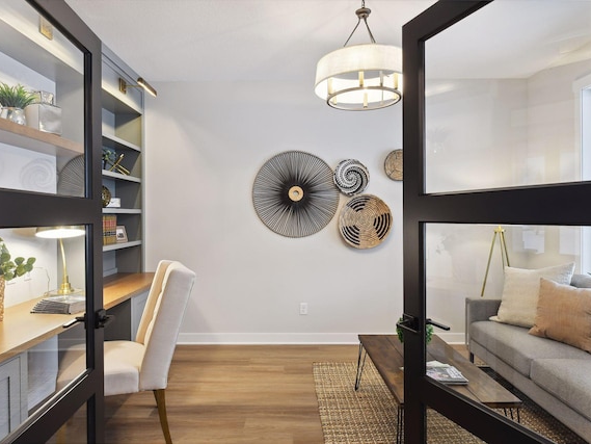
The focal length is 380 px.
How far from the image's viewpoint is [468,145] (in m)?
1.11

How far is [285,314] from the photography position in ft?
12.9

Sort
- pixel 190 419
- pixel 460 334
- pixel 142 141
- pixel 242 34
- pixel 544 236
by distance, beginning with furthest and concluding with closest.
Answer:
pixel 142 141 → pixel 242 34 → pixel 190 419 → pixel 460 334 → pixel 544 236

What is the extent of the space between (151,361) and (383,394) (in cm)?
164

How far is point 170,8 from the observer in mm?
2480

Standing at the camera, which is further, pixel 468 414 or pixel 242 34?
pixel 242 34

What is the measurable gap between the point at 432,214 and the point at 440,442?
0.70 metres

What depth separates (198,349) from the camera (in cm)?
371

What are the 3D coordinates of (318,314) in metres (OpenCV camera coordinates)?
(0.23, 0.94, 3.92)

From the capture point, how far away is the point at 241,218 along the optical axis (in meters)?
3.88

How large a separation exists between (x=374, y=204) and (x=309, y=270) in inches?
37.0

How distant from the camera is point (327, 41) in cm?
300

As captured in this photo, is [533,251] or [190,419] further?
[190,419]

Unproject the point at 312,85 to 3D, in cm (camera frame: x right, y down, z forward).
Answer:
(17, -137, 387)

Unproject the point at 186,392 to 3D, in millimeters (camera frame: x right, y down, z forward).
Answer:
(-791, 1235, 2761)

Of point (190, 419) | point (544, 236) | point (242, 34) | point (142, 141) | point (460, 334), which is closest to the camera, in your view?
point (544, 236)

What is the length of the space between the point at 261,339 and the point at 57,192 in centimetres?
307

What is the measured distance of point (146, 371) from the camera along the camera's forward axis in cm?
205

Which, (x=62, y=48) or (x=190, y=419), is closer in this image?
(x=62, y=48)

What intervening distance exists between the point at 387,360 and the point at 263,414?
0.87m

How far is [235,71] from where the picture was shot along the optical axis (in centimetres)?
364

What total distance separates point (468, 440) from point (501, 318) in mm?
353

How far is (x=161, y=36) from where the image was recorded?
290 cm
